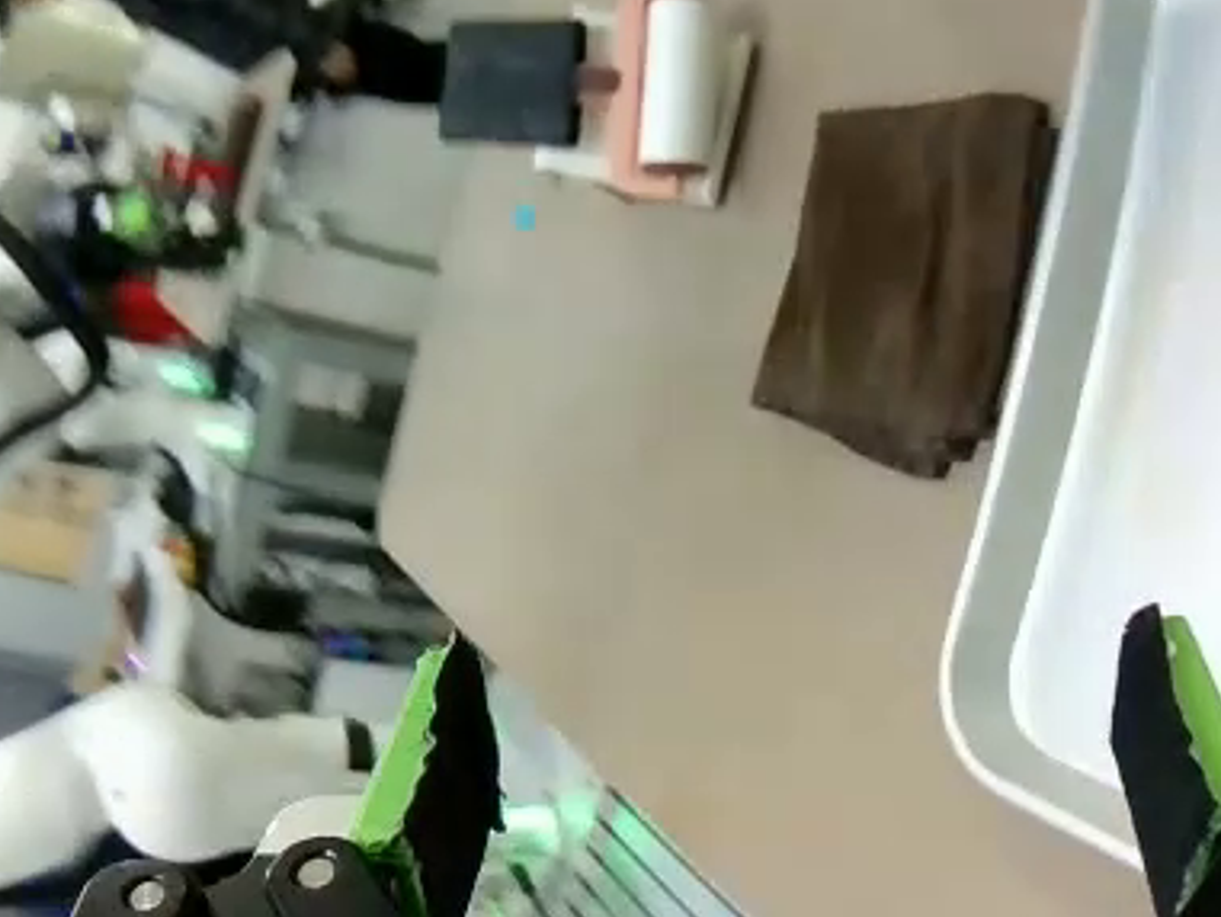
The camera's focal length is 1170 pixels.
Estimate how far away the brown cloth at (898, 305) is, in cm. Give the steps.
Real span ≈ 16.7 cm
Edge pixels: (863, 454), (947, 105)
Span in pixels = √((947 − 863)² + (454 − 105)²) = 359 px
Distance from the camera = focal length × real span ÷ span in pixels = 1170 × 16.7 ÷ 359 = 54.4 cm
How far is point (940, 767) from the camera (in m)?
0.440
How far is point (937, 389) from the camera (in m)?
0.483
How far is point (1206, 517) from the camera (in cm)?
36.2
